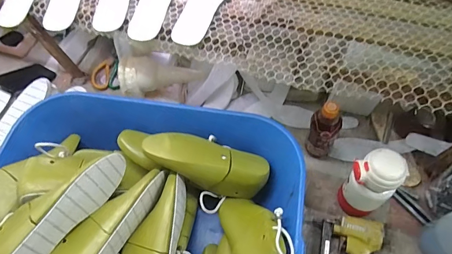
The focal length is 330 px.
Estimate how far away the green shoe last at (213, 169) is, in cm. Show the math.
Edges: (141, 144), (266, 182)
Physical size across the line of sight ~ 25.7 cm
Size in the image = sqrt((266 - 141)**2 + (182 - 144)**2) = 131 px
Depth = focal length * physical size / size in the image = 330 * 25.7 / 131 = 64.7 cm
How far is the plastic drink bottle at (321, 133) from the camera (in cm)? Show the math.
Edges: (335, 102), (311, 156)
Physical size across the line of sight ~ 12.8 cm
Size in the image = sqrt((335 - 311)**2 + (156 - 102)**2) = 59 px
Depth = focal length * physical size / size in the image = 330 * 12.8 / 59 = 71.6 cm
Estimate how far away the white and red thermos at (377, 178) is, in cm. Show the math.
Edges: (342, 209), (398, 153)
Physical size across the line of sight ~ 15.4 cm
Size in the image = sqrt((398 - 342)**2 + (209 - 153)**2) = 79 px
Depth = focal length * physical size / size in the image = 330 * 15.4 / 79 = 64.3 cm
